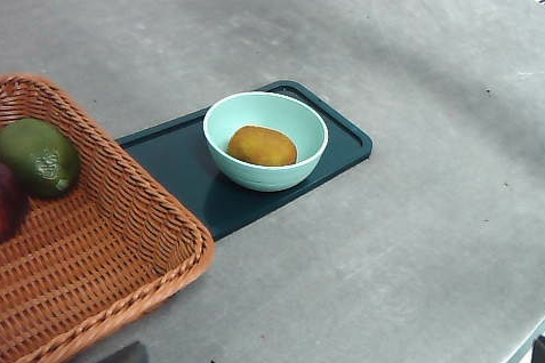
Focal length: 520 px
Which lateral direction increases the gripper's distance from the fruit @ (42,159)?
Right
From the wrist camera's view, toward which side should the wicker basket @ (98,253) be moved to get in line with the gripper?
Right
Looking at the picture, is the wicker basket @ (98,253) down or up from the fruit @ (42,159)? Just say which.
Down
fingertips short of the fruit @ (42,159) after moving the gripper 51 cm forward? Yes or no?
No
